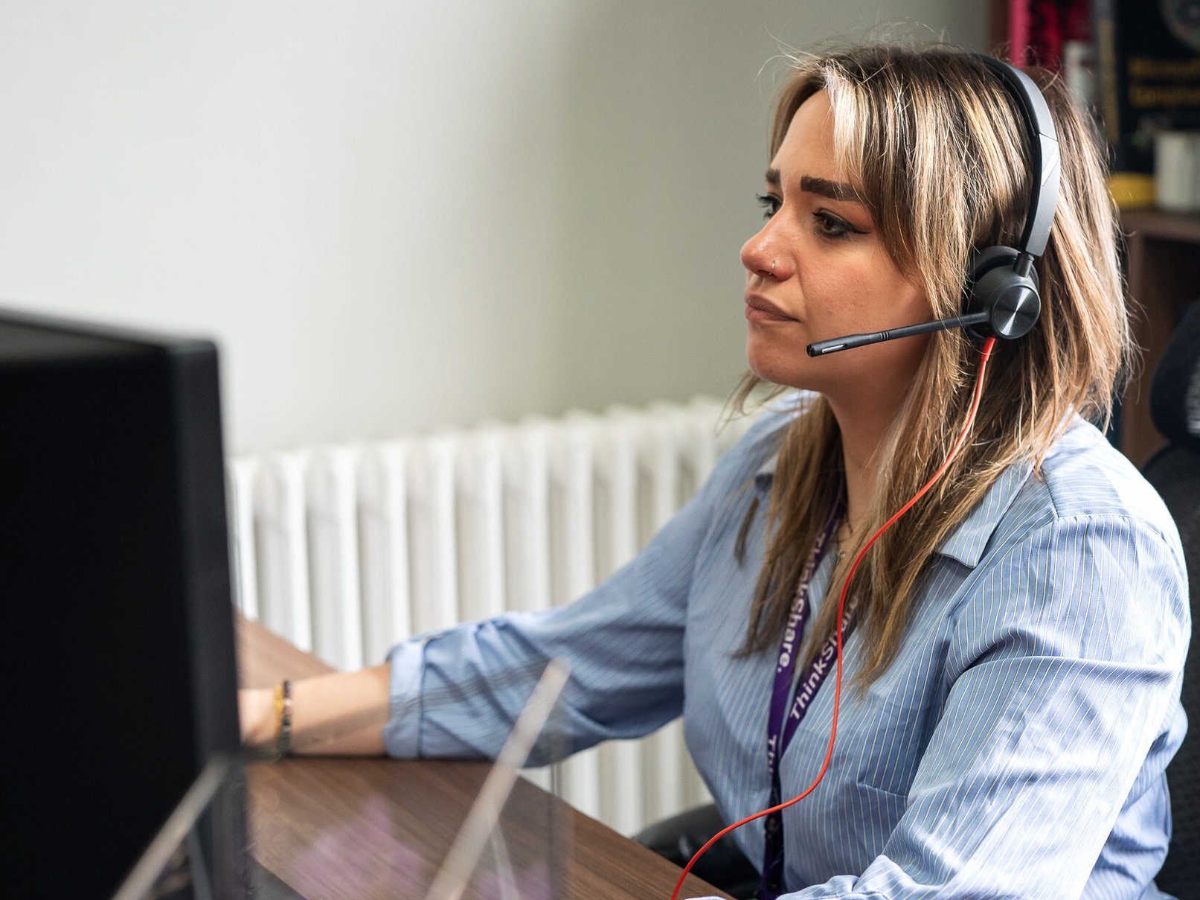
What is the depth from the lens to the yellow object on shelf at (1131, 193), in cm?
199.0
